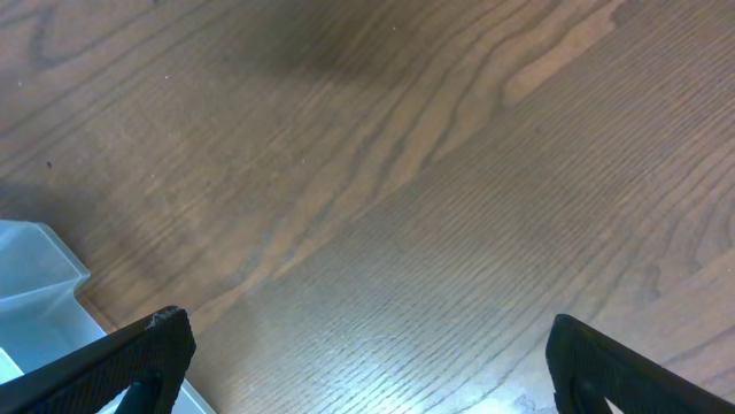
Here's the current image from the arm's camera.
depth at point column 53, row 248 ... 29.3 cm
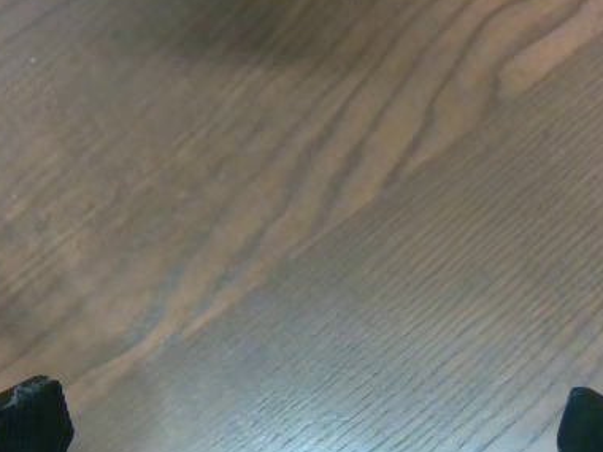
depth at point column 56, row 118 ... 29.8 cm
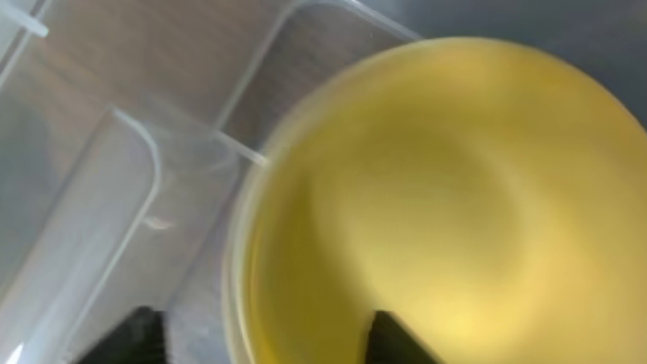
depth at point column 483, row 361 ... 17.5 cm
